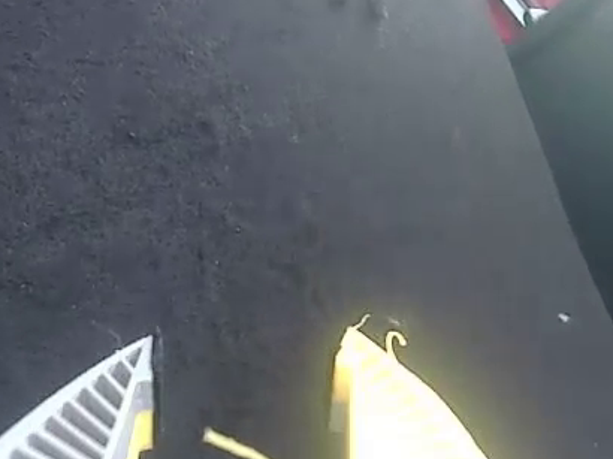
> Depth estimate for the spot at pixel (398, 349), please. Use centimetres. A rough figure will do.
around 28 centimetres
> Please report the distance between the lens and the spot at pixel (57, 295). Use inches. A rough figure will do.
around 7 inches
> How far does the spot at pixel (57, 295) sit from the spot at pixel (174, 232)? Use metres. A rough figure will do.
around 0.05 metres
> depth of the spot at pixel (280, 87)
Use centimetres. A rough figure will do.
around 29 centimetres
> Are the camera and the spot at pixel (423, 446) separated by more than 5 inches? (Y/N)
N
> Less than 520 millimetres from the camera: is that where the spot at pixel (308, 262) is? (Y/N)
Y
